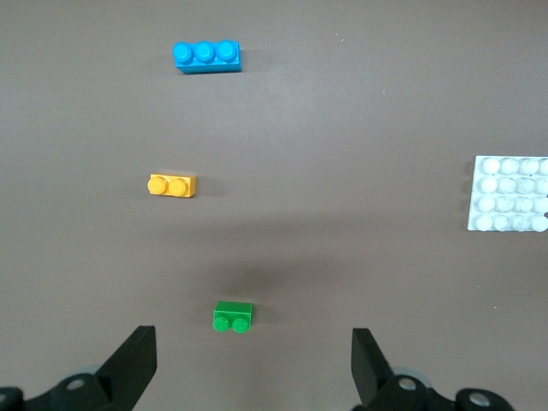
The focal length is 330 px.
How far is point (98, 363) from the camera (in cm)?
60.4
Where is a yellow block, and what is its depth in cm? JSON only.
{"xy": [172, 185], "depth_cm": 50.7}
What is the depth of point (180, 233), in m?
0.564
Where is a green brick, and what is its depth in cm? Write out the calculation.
Position in the image: (234, 316)
Edge pixels: (212, 315), (252, 318)
Apparent size = sqrt((252 - 212)^2 + (318 - 315)^2) = 40 px
Physical size ≈ 6.6 cm
Depth = focal length * physical size / apparent size = 330 * 6.6 / 40 = 54.5 cm
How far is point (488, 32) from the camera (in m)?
0.514
